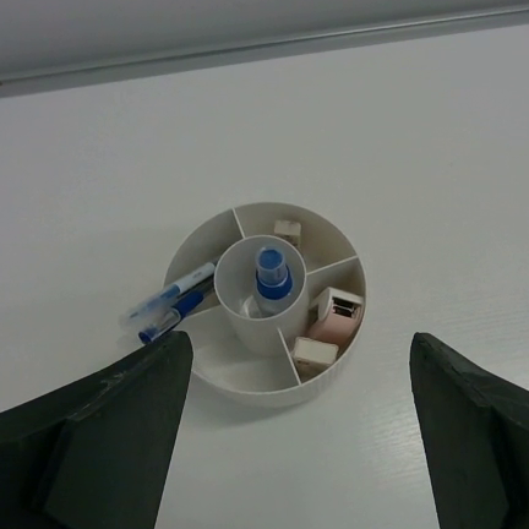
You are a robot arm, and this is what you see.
How about the small blue-capped bottle @ (273,294), does it exceed 0.0098 m across? True or false? True.
Find the distance between the small blue-capped bottle @ (273,294) and the camera. 0.303 m.
Measure the straight-line distance from the small blue-capped bottle @ (273,294) to the small white eraser @ (315,356). 0.057 m.
